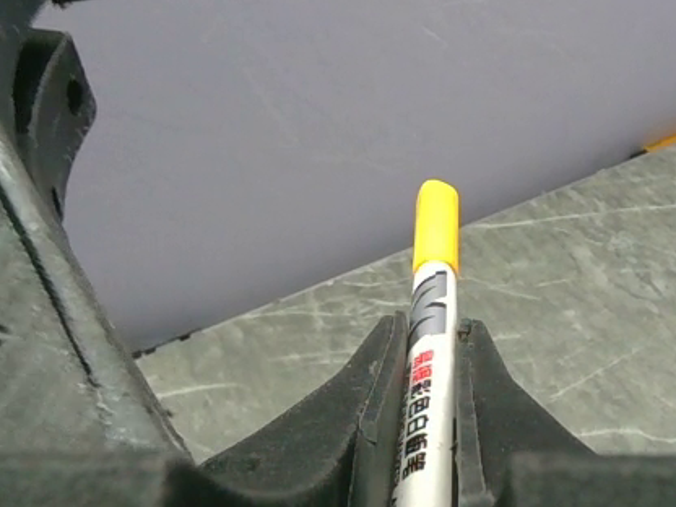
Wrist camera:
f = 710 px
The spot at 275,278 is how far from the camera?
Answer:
I'd say 25.5 inches.
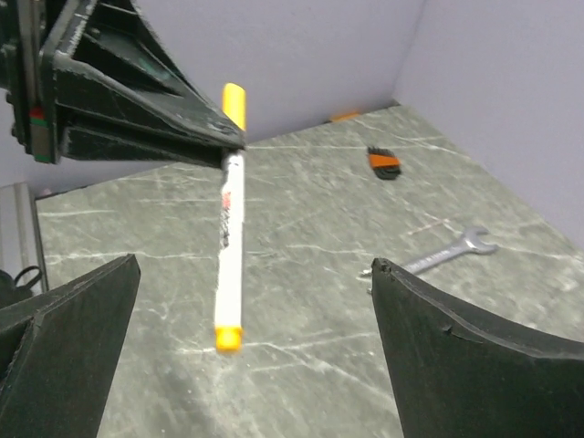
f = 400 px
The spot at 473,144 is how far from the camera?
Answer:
I'd say 28.5 inches.
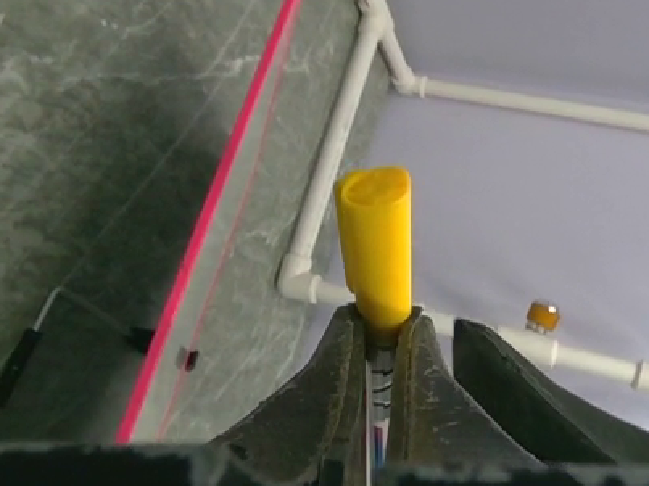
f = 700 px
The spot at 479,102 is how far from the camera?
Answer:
I'd say 40.6 inches.
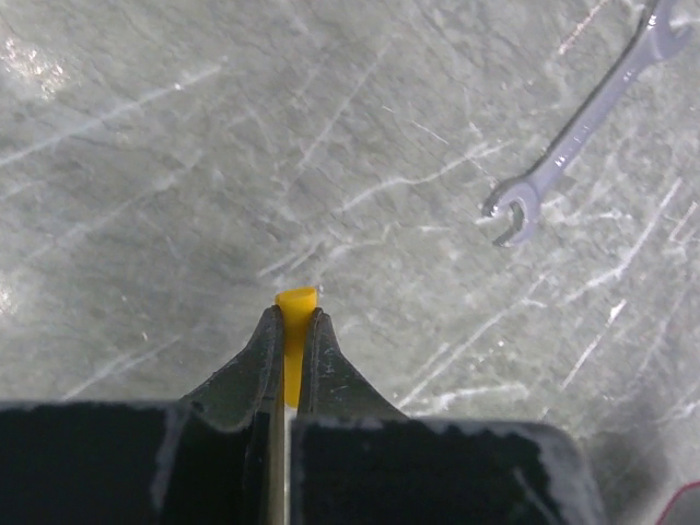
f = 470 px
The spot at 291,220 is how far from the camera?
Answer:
I'd say 9.8 inches.
